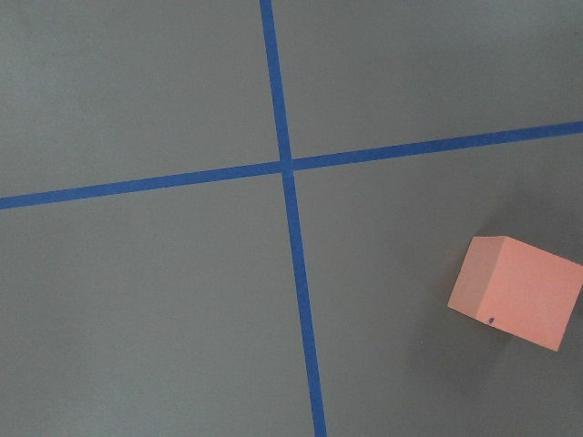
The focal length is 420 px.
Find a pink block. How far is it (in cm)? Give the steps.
Pixel: (515, 287)
Opposite edges: (501, 329), (533, 247)
Apparent span = √((533 - 501)² + (329 - 247)²) = 88 px
Physical span ≈ 6.1 cm
Distance = focal length · physical span / apparent span = 420 · 6.1 / 88 = 29.1 cm
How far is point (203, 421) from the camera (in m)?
0.357
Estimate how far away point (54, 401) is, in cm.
36.2
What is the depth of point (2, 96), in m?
0.370
